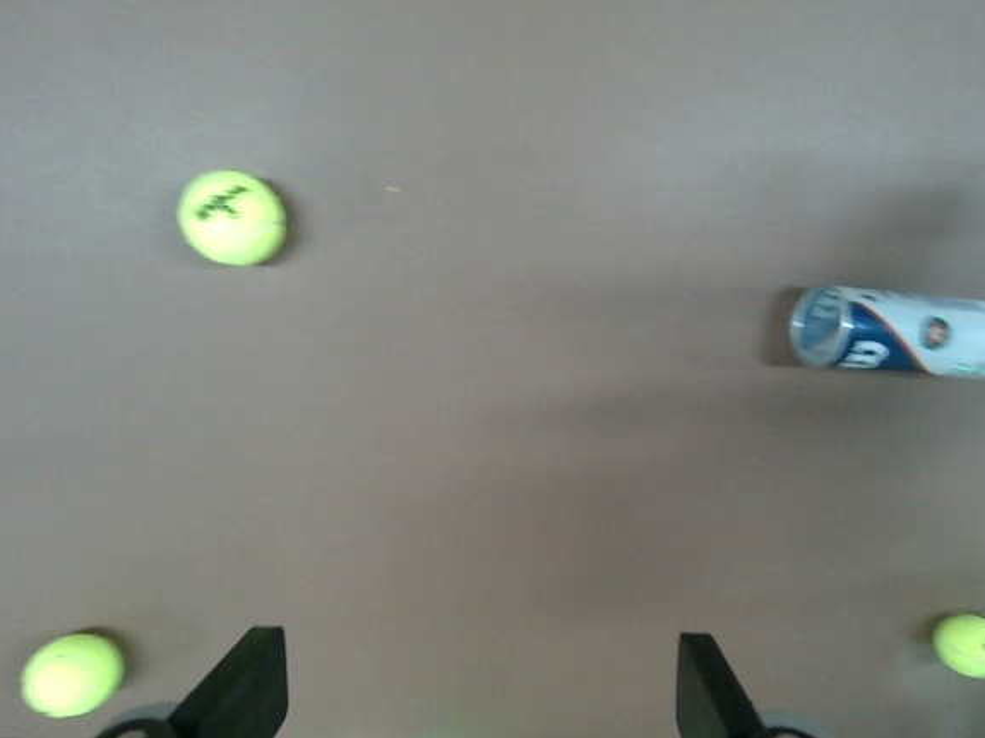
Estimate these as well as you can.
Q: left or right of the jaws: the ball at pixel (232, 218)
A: Left
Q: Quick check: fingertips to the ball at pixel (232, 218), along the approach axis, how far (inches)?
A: 12.7 inches
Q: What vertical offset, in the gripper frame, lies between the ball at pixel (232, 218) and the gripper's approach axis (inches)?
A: Up 7.0 inches
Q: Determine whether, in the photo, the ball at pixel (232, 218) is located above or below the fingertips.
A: Above
